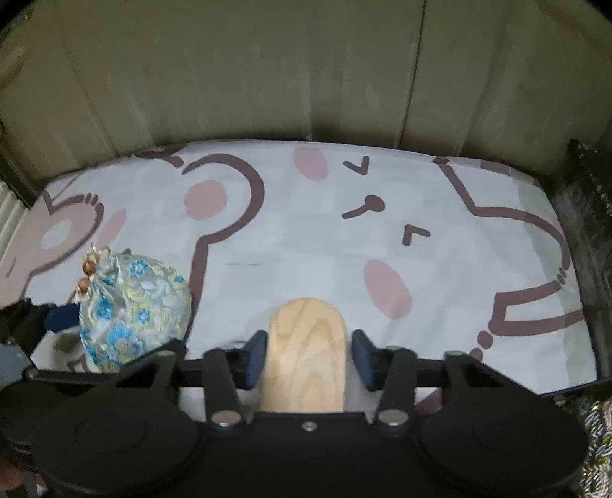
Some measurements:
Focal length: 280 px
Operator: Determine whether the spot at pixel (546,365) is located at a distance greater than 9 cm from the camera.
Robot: Yes.
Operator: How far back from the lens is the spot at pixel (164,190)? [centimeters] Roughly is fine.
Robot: 25 cm.
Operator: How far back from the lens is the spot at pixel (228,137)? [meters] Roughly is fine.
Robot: 0.27 m.
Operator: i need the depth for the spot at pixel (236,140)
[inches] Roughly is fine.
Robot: 11 in.
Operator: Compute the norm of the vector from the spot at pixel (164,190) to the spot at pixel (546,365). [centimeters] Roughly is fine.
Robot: 37 cm.
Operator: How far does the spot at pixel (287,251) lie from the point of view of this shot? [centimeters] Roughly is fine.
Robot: 21 cm.
